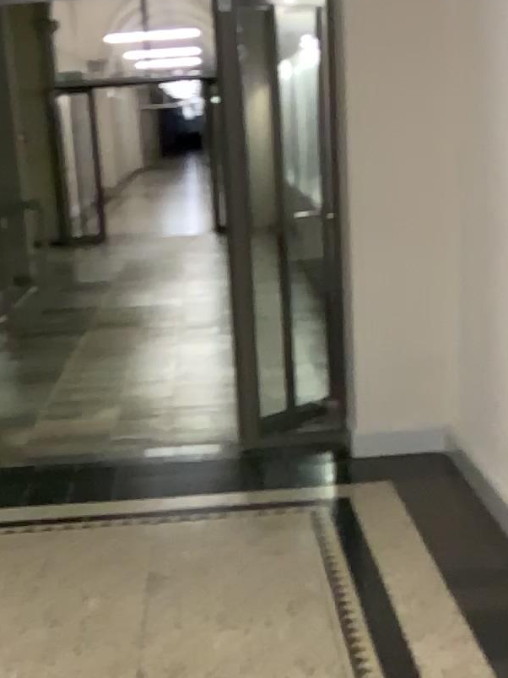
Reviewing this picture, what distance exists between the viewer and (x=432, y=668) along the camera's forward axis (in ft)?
12.3

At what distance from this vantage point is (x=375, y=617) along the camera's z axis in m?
4.18

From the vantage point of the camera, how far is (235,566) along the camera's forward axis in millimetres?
4749

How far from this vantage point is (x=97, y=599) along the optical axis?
4.49 meters
